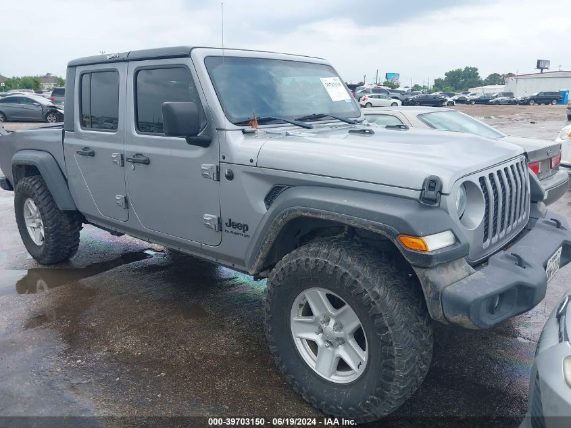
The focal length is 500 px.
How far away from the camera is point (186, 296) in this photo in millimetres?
4473

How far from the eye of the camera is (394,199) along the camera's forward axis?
2.48 metres

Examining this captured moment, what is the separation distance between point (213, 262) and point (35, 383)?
1345 millimetres

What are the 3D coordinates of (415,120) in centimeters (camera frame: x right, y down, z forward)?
(167, -121, 646)

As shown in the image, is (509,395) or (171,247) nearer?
(509,395)

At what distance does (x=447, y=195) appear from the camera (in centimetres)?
241

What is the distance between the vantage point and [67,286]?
4.71 m

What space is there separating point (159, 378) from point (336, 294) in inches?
53.6

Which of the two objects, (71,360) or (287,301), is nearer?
(287,301)

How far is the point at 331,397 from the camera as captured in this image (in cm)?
268

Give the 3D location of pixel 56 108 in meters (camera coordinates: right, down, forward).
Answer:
(-10.03, -4.62, 21.97)

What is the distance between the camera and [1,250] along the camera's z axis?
232 inches

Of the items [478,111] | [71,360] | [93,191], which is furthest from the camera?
[478,111]

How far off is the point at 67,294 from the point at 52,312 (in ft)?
1.19

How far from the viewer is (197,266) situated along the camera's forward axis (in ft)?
17.3

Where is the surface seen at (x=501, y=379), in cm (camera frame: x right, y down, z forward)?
(135, 104, 315)

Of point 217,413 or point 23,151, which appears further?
point 23,151

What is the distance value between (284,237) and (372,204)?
739mm

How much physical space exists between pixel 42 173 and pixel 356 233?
336 cm

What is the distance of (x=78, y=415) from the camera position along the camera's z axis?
9.18 ft

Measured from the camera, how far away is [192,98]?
3387mm

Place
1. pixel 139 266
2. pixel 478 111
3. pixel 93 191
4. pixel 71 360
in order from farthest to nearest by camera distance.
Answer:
pixel 478 111 > pixel 139 266 > pixel 93 191 > pixel 71 360

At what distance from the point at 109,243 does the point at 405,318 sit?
463cm
